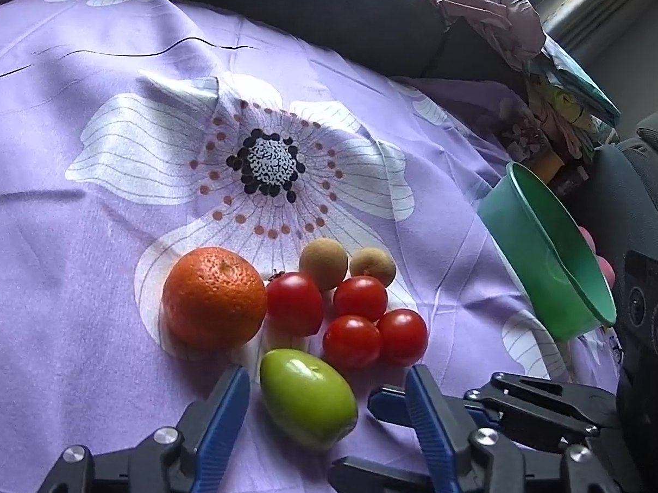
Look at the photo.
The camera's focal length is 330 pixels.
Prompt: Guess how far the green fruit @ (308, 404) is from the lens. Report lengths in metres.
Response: 0.112 metres

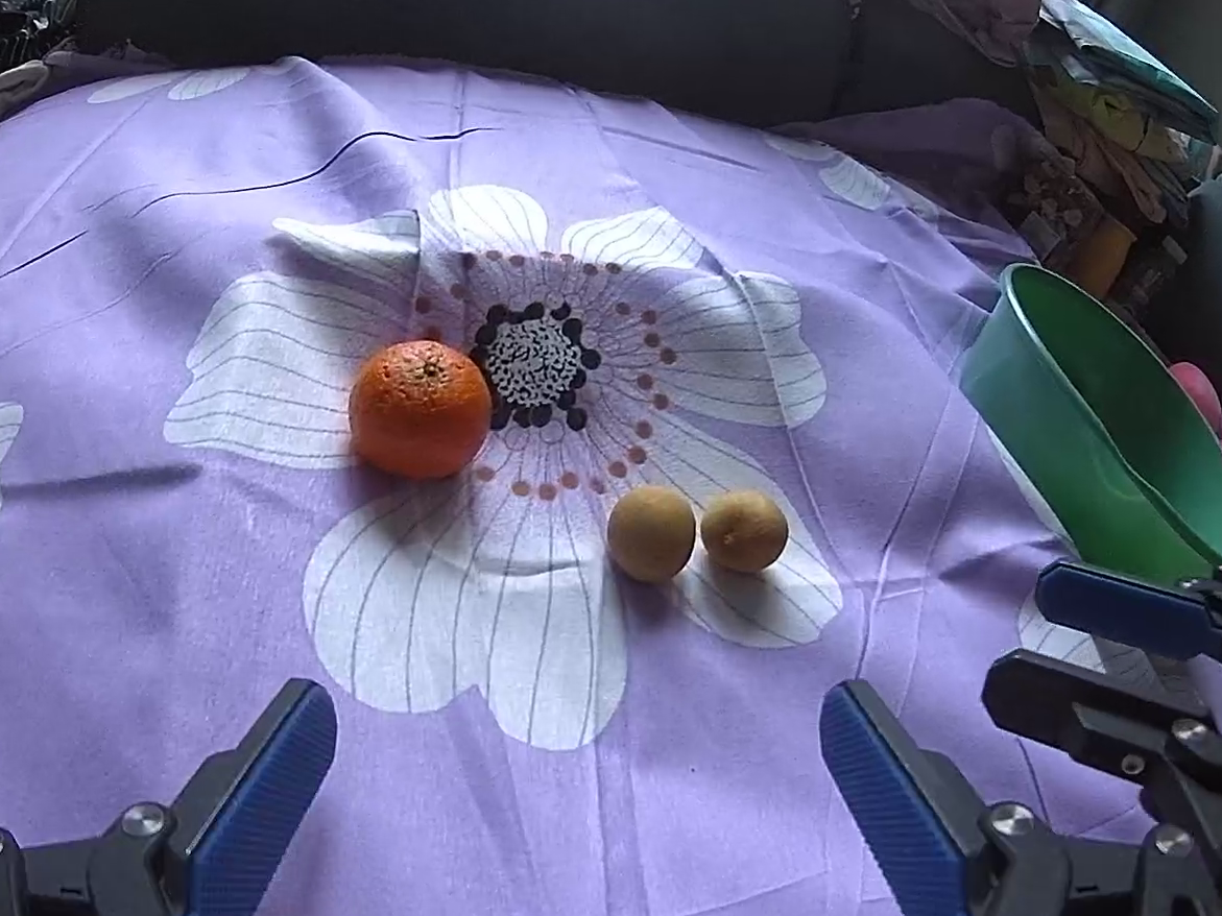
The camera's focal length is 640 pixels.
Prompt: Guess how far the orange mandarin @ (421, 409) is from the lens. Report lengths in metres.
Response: 0.167 metres

